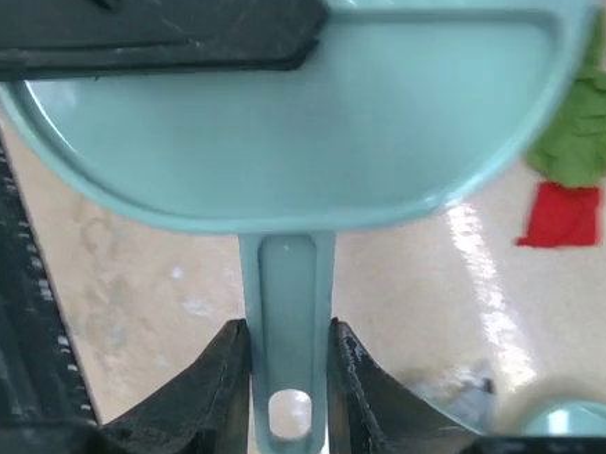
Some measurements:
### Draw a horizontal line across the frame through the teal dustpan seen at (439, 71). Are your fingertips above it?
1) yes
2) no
2) no

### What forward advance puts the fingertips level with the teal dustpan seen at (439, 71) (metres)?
0.009 m

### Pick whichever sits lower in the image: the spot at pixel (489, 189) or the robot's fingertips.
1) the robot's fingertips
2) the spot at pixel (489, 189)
1) the robot's fingertips

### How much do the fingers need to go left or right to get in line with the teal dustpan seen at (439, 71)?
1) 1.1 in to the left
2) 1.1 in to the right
2) 1.1 in to the right

